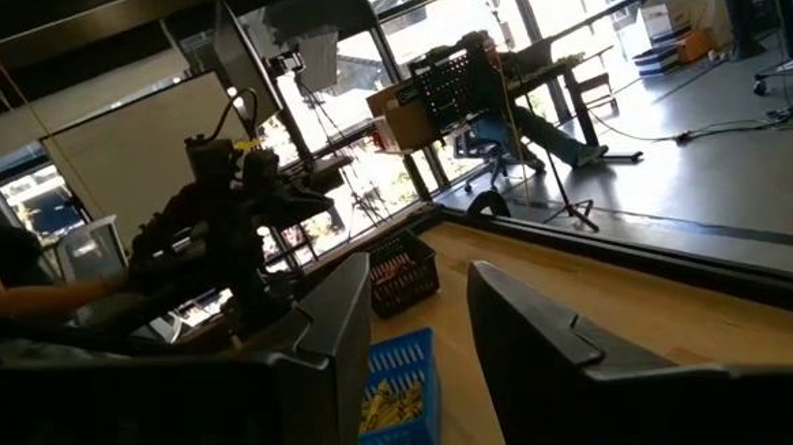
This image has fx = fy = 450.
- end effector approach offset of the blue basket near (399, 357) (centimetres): 22.8
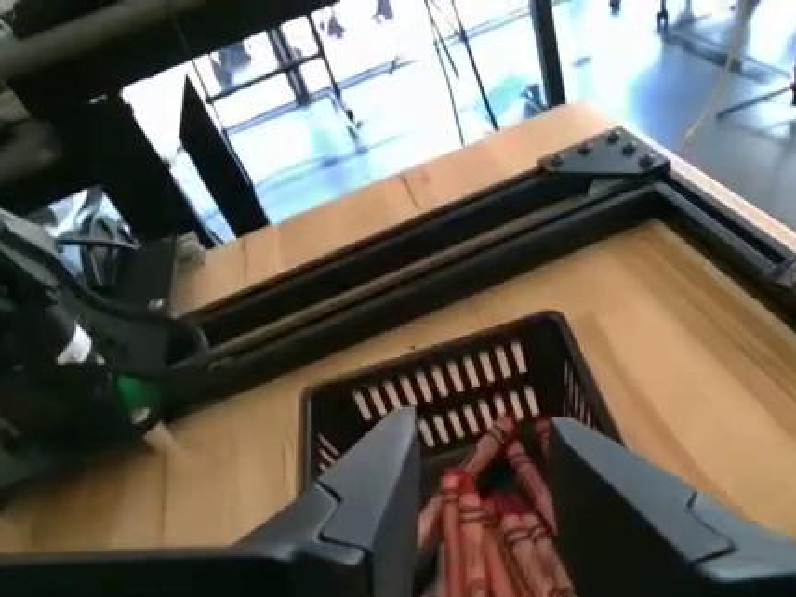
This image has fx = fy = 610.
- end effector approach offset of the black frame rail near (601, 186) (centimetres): 27.4
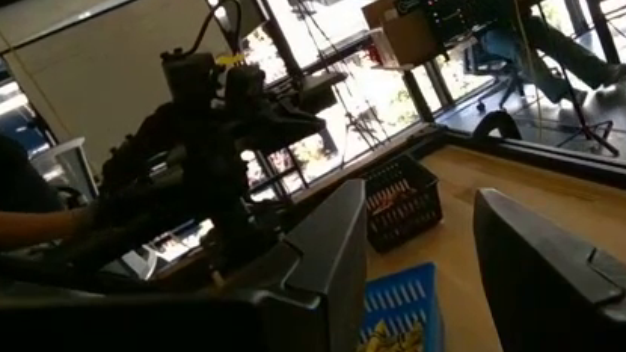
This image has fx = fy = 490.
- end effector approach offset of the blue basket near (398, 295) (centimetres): 22.8
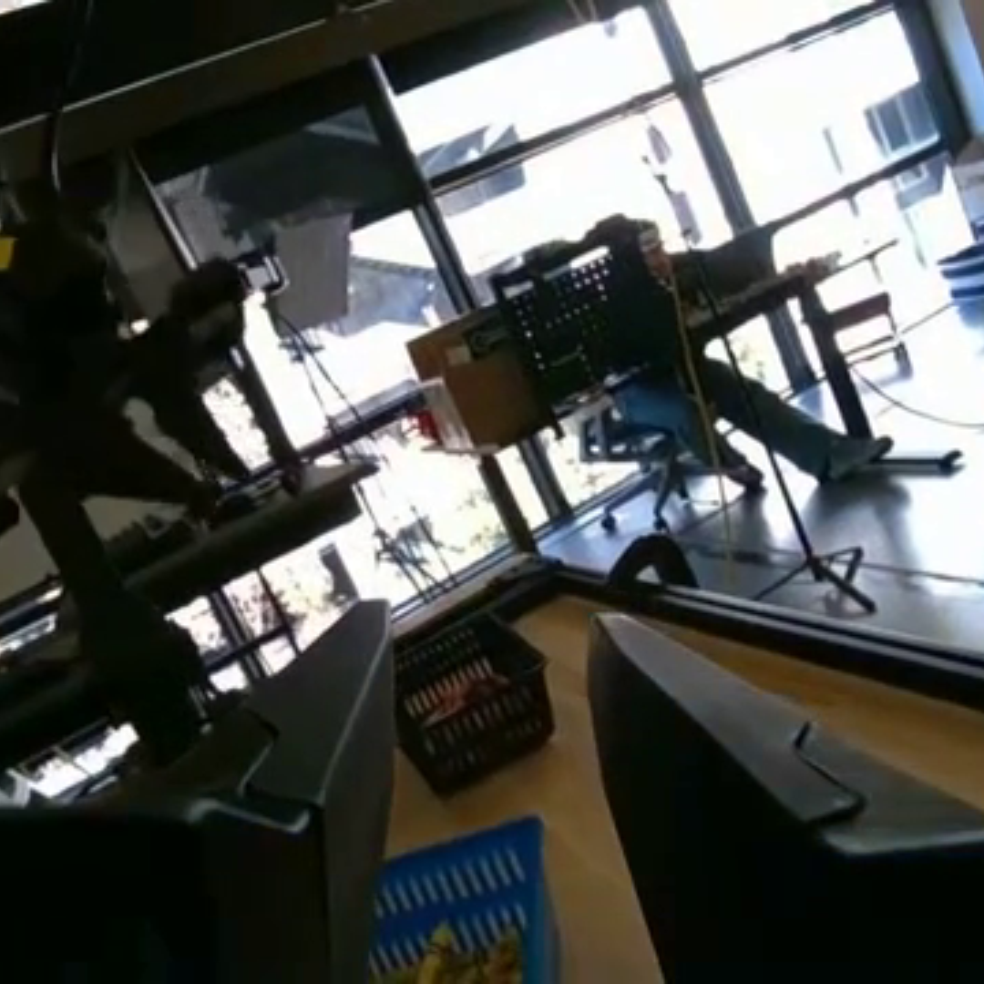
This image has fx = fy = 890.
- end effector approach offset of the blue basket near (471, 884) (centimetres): 21.4
